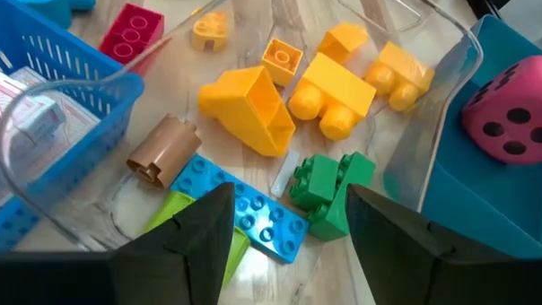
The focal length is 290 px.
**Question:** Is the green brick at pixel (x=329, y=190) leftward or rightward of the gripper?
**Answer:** Right

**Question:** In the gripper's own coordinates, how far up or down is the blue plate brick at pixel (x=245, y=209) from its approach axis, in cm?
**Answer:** 5.5 cm down

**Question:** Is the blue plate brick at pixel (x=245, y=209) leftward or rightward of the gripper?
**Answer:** Left

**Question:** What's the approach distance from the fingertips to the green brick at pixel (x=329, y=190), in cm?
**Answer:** ~8.4 cm

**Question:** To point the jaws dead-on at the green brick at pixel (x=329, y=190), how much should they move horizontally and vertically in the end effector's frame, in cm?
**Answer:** 3.5 cm right and 4.5 cm down

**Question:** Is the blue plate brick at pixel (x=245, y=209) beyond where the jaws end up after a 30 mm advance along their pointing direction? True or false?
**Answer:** True

